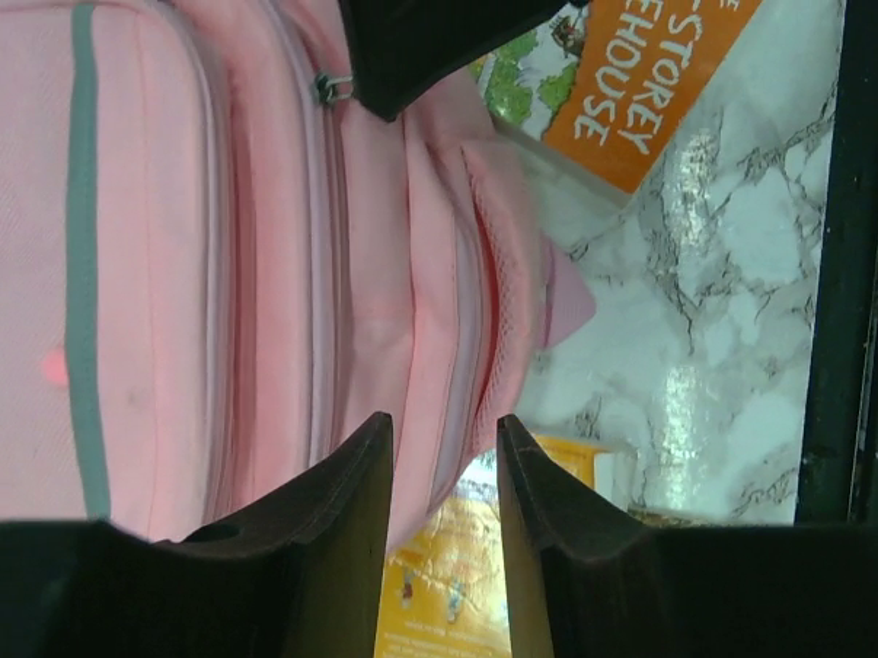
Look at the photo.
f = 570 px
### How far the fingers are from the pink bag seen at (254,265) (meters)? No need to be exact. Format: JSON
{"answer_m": 0.10}

